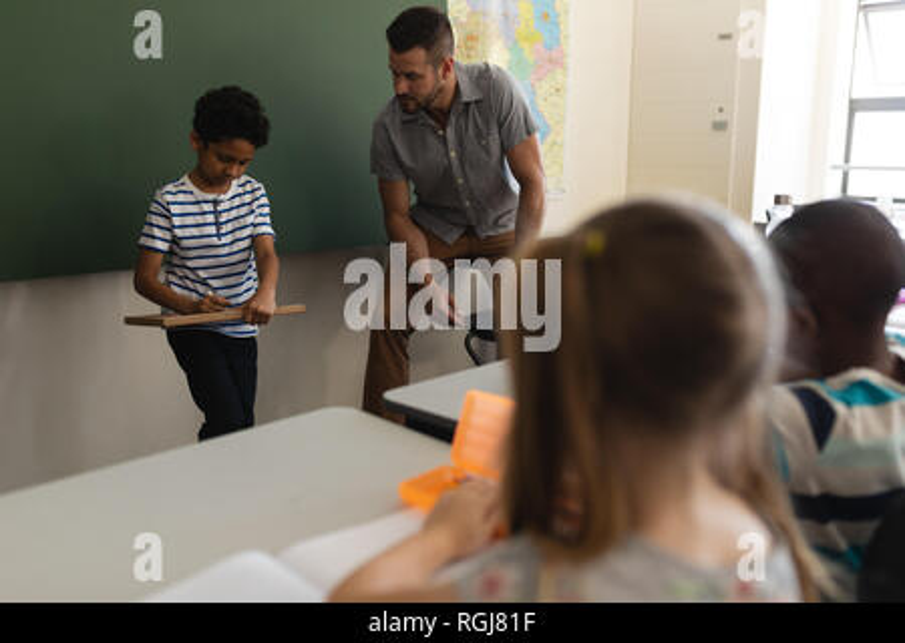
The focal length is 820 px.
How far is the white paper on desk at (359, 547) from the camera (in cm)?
92.3
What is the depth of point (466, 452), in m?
1.09
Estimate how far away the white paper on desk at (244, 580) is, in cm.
82.0
